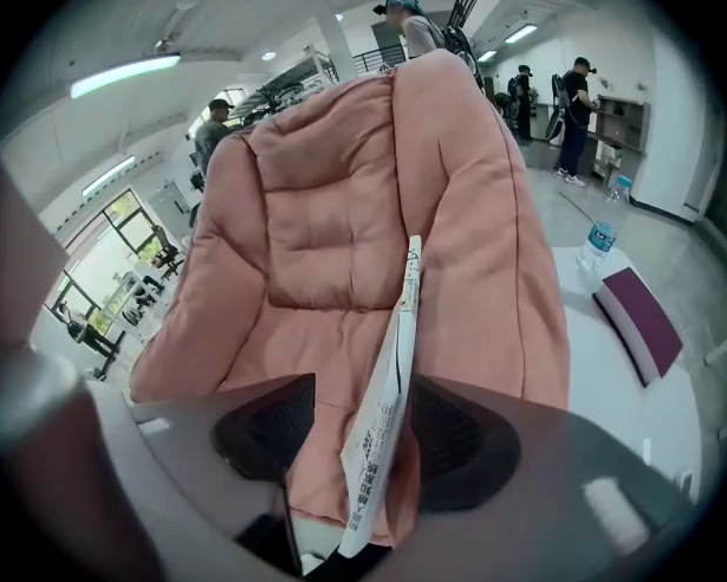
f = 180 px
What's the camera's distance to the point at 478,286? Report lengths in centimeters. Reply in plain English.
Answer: I'd estimate 13.3 centimeters.
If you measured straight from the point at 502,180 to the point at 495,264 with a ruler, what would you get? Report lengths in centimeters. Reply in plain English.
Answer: Best guess: 8.9 centimeters.
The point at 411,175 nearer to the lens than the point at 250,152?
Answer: yes
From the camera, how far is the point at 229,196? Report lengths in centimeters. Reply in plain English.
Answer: About 33.9 centimeters from the camera.
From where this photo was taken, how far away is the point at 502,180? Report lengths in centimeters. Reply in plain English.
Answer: I'd estimate 13.1 centimeters.
